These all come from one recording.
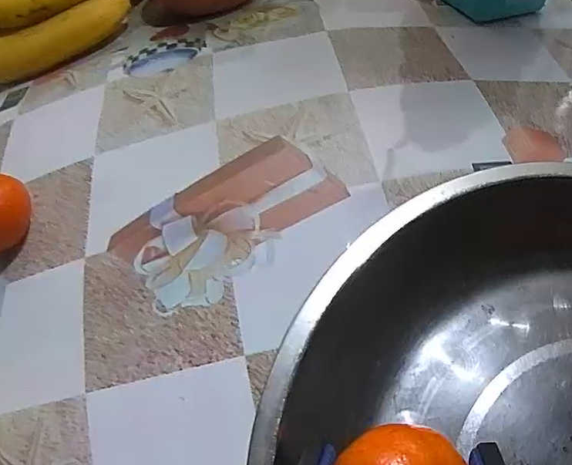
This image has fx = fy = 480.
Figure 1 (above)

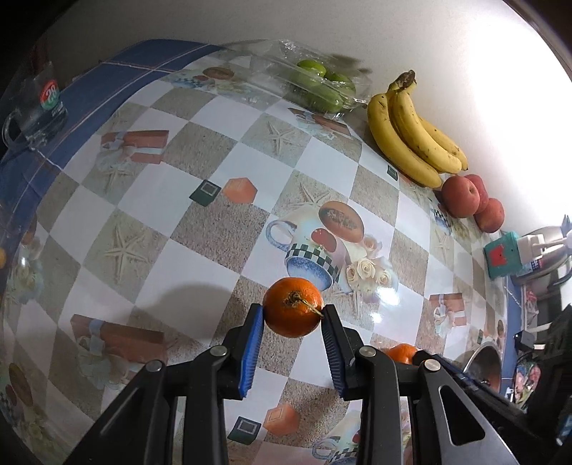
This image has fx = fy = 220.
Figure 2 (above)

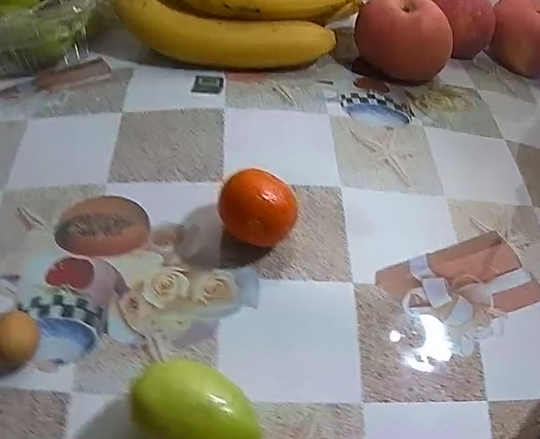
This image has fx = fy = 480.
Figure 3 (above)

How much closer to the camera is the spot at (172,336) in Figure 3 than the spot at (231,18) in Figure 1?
8.0 cm

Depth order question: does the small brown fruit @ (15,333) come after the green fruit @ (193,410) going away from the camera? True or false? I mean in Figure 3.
true

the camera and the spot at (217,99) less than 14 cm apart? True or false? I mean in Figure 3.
false

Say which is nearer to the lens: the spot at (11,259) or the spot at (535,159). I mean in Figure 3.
the spot at (11,259)

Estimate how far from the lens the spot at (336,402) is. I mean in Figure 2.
about 15.7 cm

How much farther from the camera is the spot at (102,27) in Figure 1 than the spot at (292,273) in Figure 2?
10.4 cm

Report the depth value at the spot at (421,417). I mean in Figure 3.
about 19.7 cm

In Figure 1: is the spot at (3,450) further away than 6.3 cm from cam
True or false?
true

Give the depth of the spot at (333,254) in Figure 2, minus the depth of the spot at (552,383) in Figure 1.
5.8 cm

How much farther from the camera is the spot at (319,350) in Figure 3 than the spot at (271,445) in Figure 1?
9.7 cm

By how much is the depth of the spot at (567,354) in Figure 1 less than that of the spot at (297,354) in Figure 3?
6.4 cm

